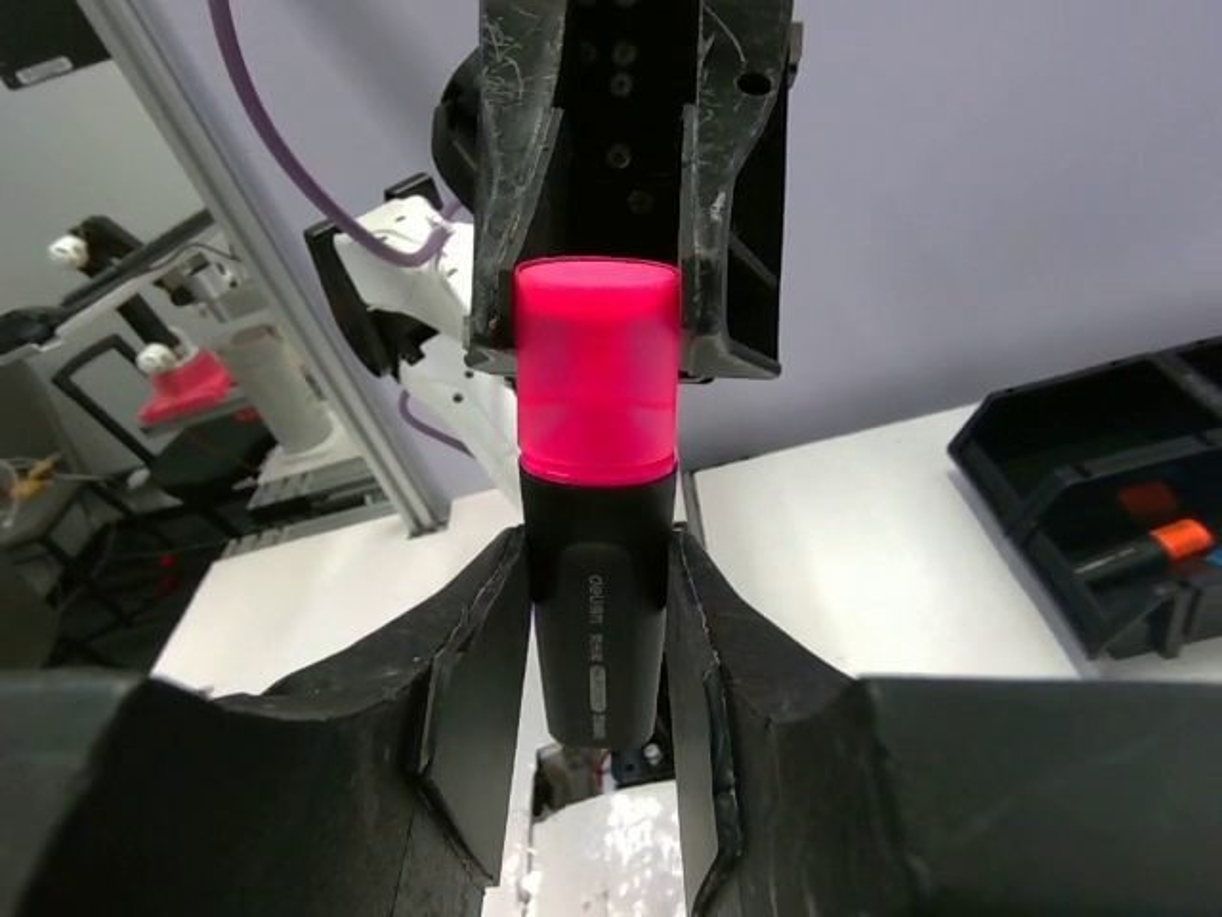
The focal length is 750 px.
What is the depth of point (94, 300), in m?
0.72
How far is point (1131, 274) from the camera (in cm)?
74.9
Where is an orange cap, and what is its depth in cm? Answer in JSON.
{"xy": [1186, 539], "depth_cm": 54.9}
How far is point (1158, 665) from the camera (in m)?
0.51
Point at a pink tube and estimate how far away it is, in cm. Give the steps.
Position in the image: (600, 333)
Endpoints: (598, 258), (598, 486)
Apparent size = 486 − 258 = 228 px
Actual size ≈ 3.7 cm
Depth = focal length × actual size ÷ apparent size = 750 × 3.7 ÷ 228 = 12.2 cm
